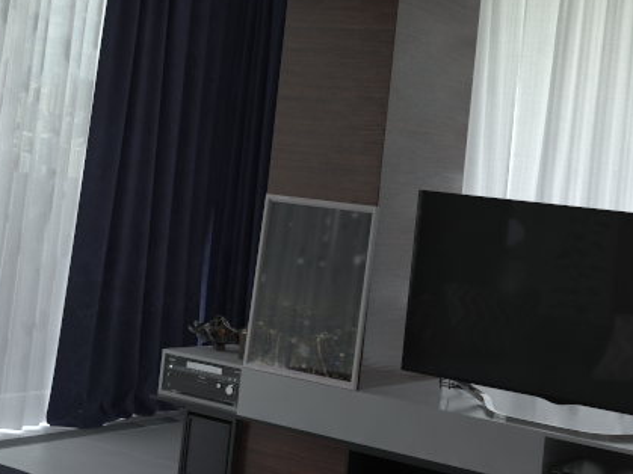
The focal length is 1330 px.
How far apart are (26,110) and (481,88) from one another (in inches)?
88.4

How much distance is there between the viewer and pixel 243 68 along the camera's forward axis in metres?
7.17

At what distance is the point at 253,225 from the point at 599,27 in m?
2.05

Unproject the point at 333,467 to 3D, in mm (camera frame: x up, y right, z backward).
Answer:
(-875, 54, -5295)

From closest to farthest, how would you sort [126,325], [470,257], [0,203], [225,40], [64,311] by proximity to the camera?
[470,257], [0,203], [64,311], [126,325], [225,40]

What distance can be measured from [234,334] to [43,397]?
3.50ft

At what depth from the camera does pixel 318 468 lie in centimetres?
532

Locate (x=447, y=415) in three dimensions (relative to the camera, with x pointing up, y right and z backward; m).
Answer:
(-0.64, 0.46, -5.01)

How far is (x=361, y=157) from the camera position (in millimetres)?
5261

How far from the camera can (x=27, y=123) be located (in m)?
5.90

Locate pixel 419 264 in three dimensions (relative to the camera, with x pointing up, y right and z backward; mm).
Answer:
(-102, 391, -5301)

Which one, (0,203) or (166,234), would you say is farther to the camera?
(166,234)

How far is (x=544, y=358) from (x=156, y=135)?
2.45 metres

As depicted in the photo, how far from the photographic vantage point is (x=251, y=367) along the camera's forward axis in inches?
213

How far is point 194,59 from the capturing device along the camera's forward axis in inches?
273

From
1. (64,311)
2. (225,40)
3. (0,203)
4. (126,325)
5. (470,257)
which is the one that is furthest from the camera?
(225,40)

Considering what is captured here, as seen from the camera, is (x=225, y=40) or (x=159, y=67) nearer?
(x=159, y=67)

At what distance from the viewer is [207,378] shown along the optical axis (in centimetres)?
559

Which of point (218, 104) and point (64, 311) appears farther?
point (218, 104)

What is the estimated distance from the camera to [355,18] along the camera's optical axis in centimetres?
529

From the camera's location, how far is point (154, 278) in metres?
6.81

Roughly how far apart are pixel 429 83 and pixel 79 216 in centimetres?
183

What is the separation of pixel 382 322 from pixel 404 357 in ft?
0.51
